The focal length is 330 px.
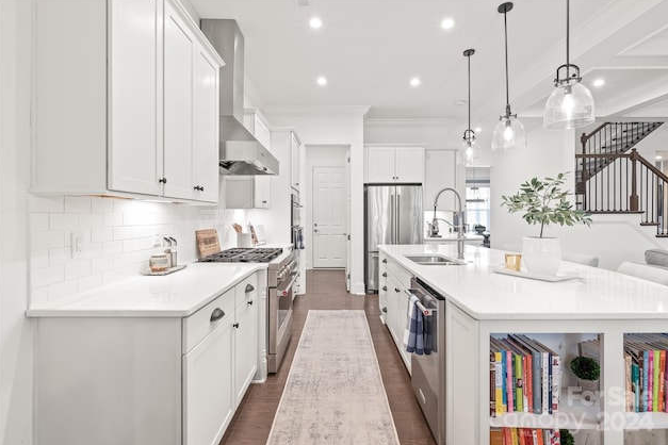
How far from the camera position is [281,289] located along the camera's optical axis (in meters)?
2.79

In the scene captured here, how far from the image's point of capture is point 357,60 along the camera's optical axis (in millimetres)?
3885

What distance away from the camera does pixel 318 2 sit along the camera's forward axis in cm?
284

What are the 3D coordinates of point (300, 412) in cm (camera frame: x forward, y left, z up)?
(213, 21, -122)

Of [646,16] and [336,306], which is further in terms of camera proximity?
[336,306]

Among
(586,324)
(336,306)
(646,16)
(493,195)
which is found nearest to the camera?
(586,324)

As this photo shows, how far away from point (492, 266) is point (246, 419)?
196cm

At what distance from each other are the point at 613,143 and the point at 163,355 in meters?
8.74

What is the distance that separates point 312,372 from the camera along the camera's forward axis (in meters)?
2.68

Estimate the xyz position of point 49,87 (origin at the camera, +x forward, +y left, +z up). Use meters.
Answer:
(1.34, 1.14, 0.54)

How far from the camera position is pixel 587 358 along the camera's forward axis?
4.77ft

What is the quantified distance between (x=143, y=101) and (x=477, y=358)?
6.01 feet

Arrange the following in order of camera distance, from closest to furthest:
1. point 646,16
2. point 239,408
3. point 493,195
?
point 239,408
point 646,16
point 493,195

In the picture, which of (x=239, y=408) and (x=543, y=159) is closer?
(x=239, y=408)

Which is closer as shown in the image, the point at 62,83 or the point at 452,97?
the point at 62,83

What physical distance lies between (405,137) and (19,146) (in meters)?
5.86

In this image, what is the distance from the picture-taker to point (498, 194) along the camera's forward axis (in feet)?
23.8

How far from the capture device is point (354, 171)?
5535mm

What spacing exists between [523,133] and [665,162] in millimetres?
9034

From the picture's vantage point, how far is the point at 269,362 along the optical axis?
264 centimetres

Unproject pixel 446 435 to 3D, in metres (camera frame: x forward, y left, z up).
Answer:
(1.68, -0.57, -1.08)

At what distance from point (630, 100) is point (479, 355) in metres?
5.46

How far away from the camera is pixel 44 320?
1.34m
